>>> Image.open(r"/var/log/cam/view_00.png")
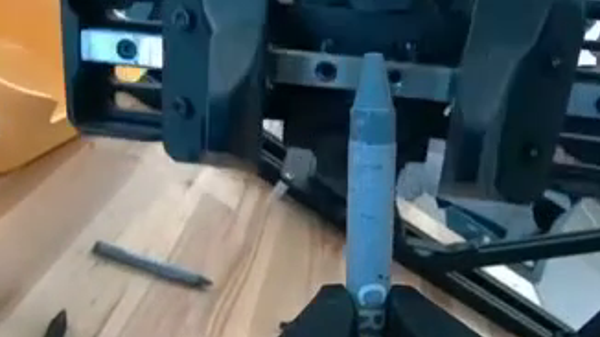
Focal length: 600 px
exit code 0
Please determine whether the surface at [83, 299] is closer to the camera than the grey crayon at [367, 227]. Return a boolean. False
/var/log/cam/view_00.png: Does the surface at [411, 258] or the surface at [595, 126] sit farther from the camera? The surface at [411, 258].
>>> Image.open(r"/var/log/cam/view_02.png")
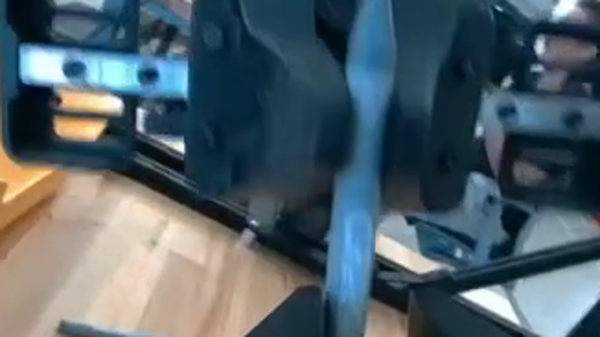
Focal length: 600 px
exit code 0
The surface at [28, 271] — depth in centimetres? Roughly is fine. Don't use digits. Forty-two centimetres.
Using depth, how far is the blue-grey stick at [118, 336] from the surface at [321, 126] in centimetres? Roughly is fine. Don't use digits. Thirty-five centimetres.
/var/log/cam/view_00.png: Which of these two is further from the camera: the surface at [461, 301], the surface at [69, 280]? The surface at [461, 301].
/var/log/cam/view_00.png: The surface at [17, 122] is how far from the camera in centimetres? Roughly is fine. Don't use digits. Thirty-eight centimetres.
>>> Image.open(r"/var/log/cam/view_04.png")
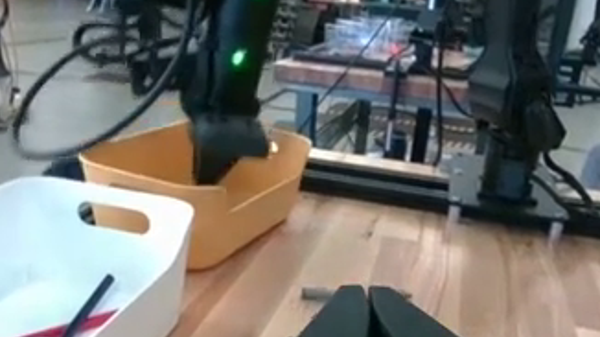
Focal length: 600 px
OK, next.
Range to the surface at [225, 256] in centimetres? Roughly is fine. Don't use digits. Fifty centimetres.
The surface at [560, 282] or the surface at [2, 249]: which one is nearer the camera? The surface at [2, 249].
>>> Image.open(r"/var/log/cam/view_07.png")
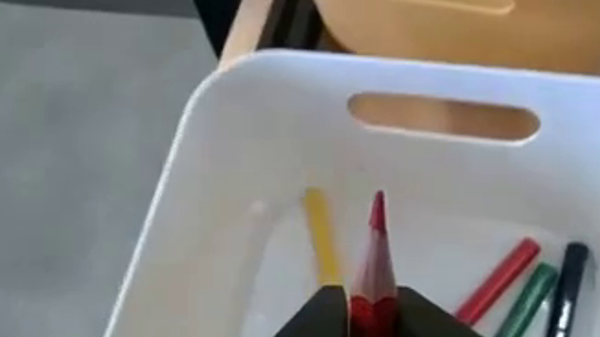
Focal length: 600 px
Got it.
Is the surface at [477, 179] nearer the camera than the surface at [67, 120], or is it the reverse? The surface at [477, 179].
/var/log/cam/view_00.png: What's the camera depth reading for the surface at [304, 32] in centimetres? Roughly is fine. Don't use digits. Eighteen centimetres.
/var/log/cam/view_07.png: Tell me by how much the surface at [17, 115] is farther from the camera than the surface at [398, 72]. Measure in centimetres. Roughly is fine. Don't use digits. One hundred thirty-one centimetres.
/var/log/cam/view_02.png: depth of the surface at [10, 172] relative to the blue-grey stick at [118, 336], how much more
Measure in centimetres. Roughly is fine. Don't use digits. Ten centimetres.
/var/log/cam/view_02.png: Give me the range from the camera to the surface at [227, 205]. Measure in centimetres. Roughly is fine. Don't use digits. Sixty-two centimetres.
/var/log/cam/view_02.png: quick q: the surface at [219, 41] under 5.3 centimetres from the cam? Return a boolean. False
